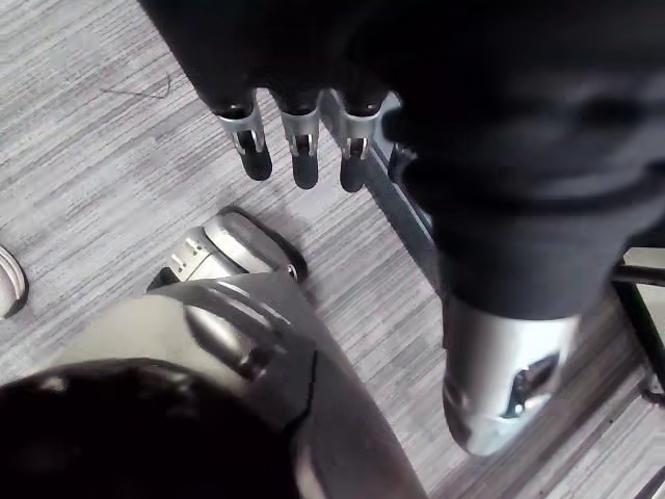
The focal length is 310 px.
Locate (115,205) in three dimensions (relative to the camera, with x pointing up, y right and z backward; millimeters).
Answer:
(83, -354, -495)

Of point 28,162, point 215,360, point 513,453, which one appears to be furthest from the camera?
point 513,453

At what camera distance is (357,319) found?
23.59 inches

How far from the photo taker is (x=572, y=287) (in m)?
0.069

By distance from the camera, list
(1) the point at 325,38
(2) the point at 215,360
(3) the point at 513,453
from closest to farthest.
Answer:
(1) the point at 325,38
(2) the point at 215,360
(3) the point at 513,453

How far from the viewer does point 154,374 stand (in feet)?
0.362

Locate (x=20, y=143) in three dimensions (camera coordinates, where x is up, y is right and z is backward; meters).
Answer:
(0.168, -0.473, -0.458)

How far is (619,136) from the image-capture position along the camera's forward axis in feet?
0.166

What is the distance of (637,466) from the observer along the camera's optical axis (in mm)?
779

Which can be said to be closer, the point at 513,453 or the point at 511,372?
the point at 511,372

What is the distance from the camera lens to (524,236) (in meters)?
0.063

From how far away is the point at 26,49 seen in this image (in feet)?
1.470

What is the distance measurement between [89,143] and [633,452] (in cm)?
131.4

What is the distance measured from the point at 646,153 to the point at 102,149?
0.618 m

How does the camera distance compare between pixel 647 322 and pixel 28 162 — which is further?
pixel 647 322

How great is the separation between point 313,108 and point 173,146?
46.4 cm

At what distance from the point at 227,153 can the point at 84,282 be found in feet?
0.989

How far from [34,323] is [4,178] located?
221mm

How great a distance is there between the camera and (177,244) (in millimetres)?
520

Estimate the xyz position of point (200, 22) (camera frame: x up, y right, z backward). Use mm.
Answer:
(52, -32, -70)

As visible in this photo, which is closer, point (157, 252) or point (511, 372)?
point (511, 372)

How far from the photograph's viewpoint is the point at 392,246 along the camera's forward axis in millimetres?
605

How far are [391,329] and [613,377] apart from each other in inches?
22.19
